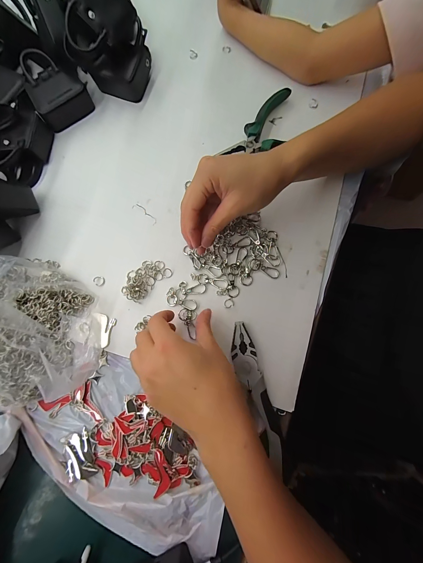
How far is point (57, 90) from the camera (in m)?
0.324
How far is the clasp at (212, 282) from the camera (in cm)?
29.5
